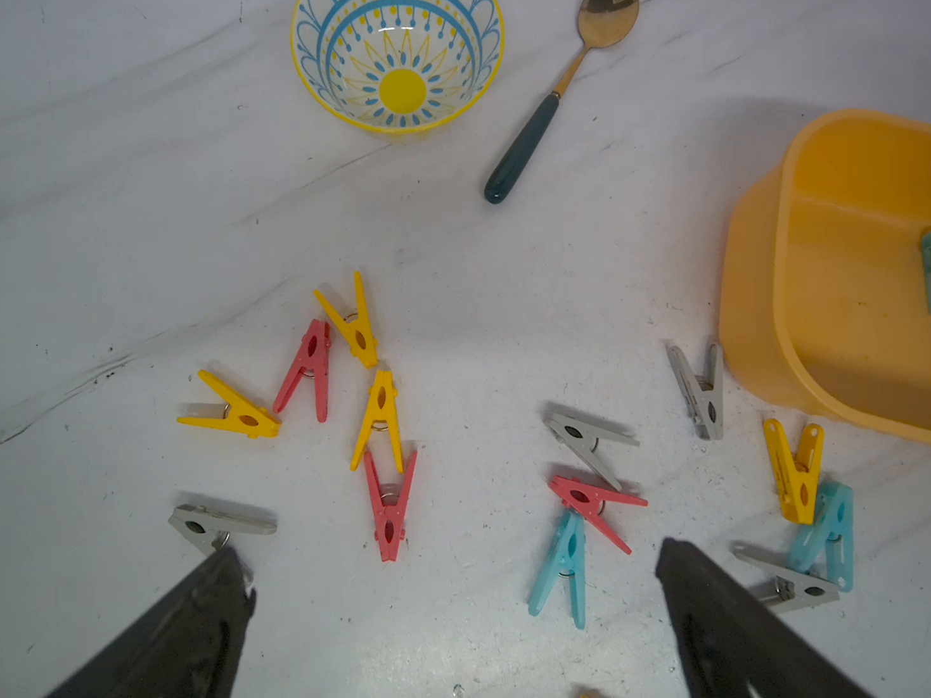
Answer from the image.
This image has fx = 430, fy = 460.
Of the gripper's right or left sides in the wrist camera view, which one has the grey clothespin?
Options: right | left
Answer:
right
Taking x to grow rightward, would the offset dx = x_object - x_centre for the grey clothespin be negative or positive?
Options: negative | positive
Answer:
positive
